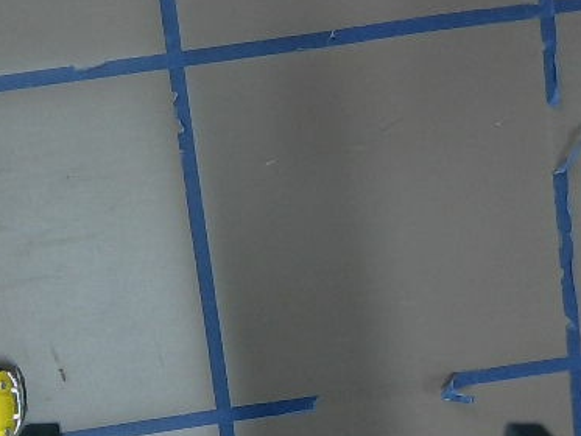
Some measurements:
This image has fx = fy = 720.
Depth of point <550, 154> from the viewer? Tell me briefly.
Looks like 492 millimeters.

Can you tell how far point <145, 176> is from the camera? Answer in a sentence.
The depth is 461 millimeters.

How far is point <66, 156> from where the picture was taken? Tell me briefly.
Roughly 452 millimeters from the viewpoint.

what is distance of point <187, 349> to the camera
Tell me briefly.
Maybe 484 millimeters.

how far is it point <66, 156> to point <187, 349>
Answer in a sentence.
That's roughly 151 millimeters.

